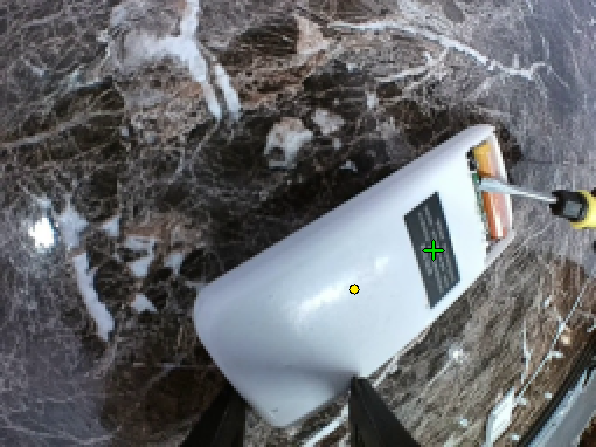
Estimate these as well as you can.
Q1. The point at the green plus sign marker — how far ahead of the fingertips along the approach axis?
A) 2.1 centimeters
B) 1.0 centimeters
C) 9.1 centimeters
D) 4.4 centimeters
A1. A

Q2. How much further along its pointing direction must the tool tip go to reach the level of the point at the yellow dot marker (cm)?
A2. 0.8 centimeters

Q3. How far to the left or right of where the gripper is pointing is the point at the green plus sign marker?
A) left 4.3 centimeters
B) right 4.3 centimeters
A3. B

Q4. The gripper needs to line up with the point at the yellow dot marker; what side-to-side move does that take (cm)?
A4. right 1.5 centimeters

